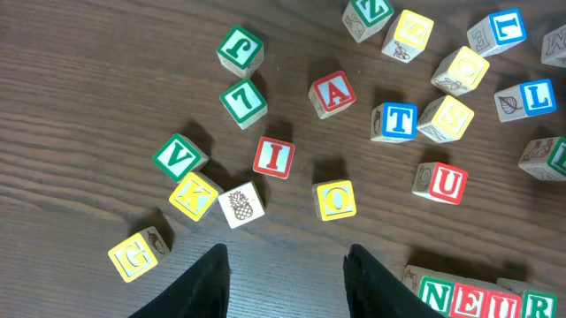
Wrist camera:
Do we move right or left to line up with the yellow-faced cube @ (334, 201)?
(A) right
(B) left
A
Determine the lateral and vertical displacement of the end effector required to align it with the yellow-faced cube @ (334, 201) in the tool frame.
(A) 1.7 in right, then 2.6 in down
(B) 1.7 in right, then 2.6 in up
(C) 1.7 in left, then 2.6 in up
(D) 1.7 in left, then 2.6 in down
A
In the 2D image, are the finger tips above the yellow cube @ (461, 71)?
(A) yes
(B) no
B
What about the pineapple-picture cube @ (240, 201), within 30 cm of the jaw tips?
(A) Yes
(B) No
A
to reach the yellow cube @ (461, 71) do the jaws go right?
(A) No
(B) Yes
B
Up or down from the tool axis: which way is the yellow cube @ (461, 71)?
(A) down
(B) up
B
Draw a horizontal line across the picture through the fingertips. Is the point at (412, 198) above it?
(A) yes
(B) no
A
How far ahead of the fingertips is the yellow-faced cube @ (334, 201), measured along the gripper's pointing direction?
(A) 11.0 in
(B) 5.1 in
B
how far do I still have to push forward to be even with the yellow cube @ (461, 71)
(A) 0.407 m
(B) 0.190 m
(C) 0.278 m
B
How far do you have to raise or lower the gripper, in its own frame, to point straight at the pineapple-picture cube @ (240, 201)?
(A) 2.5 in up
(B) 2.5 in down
B
